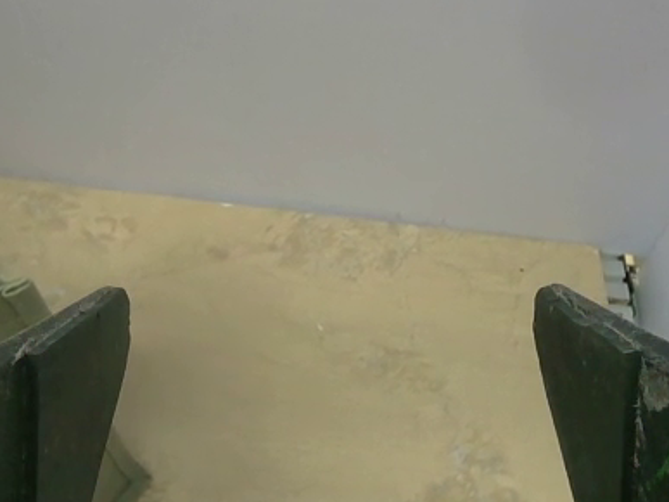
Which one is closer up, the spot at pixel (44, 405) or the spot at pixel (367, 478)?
The spot at pixel (44, 405).
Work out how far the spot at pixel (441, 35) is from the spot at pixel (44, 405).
52.5 cm.
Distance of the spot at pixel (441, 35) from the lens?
56.9 cm.
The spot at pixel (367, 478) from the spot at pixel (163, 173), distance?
38.2 cm.
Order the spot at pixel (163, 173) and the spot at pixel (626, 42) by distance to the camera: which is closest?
The spot at pixel (626, 42).
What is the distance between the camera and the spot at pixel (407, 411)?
60.8 cm.
